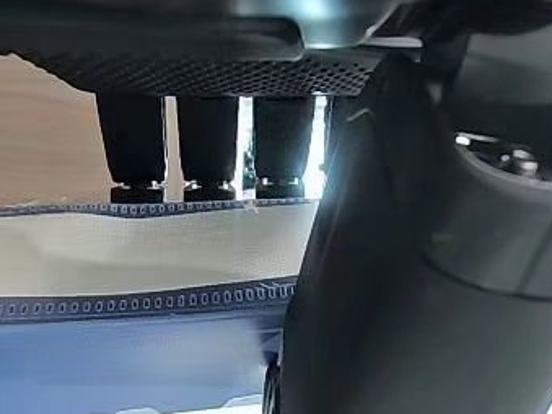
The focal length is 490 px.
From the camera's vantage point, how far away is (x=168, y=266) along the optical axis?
0.331 feet

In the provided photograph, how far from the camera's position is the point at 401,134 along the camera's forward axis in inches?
2.24

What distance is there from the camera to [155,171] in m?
0.138

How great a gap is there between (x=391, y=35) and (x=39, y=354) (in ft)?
0.282

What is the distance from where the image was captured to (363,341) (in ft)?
0.207

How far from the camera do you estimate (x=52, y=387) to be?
0.103m

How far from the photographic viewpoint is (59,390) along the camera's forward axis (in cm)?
10.4

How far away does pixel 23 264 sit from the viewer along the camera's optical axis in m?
0.100

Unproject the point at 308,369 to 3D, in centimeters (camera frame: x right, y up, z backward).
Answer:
(0.5, -2.4, -7.4)

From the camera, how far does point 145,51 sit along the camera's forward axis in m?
0.060

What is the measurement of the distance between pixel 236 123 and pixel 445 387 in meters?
0.086

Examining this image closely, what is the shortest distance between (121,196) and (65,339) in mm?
54

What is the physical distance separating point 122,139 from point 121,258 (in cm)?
3.9

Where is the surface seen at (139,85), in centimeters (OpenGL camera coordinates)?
(-2.9, 2.6, -10.3)

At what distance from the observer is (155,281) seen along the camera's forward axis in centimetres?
9.8

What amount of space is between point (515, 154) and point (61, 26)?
54 millimetres

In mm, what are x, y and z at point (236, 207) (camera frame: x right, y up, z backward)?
(-9, 0, -113)
